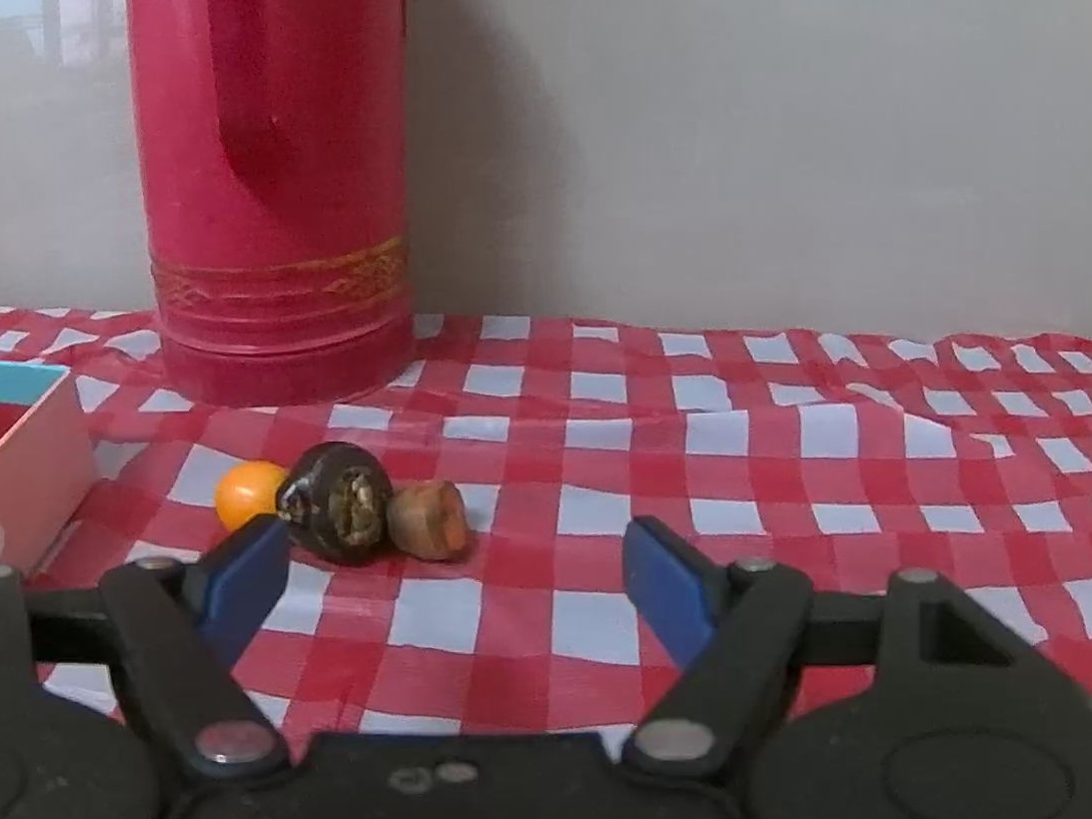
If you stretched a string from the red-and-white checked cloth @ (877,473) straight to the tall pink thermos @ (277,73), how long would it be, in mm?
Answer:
Approximately 330 millimeters.
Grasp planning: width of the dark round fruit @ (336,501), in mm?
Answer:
Looks like 44 millimeters.
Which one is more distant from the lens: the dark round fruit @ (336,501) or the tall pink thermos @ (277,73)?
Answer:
The tall pink thermos is further away.
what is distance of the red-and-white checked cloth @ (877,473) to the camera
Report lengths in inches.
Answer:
12.2 inches.
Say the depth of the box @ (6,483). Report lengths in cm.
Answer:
The camera is 23.9 centimeters from the box @ (6,483).
